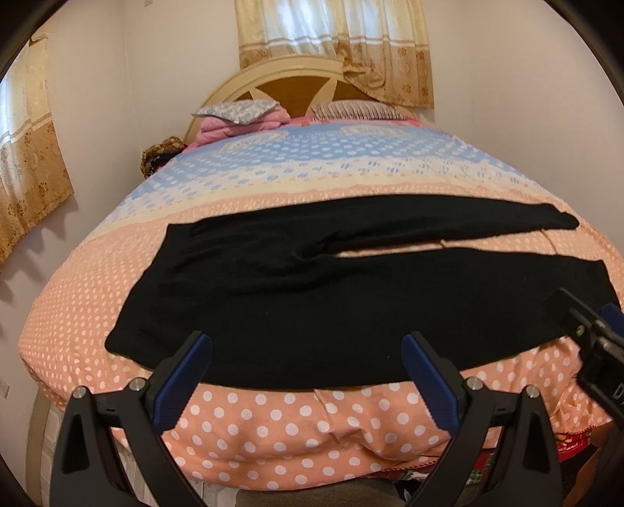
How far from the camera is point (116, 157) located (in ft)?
3.689

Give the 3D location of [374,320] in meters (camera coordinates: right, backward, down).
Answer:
(0.062, -0.200, 0.050)

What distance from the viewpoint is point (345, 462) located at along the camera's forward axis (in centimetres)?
11.7

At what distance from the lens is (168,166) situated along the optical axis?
0.891 meters

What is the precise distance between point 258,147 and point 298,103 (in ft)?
2.844

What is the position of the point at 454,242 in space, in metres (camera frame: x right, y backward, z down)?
(0.207, -0.279, -0.029)

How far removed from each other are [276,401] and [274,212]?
0.291 metres

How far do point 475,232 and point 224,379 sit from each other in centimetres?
37.0

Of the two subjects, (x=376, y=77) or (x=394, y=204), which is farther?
(x=376, y=77)

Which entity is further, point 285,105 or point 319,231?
point 285,105

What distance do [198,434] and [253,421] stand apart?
0.046m

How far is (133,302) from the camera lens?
0.246 m

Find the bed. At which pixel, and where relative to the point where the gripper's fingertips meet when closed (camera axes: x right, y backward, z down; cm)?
[312, 421], offset (0.6, -0.5, 7.2)

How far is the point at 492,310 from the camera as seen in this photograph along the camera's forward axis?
7.30 inches

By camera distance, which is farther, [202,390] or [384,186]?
[384,186]

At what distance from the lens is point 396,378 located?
154 mm

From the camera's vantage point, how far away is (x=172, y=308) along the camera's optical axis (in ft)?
0.768

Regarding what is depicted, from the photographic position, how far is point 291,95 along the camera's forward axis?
1.329 meters
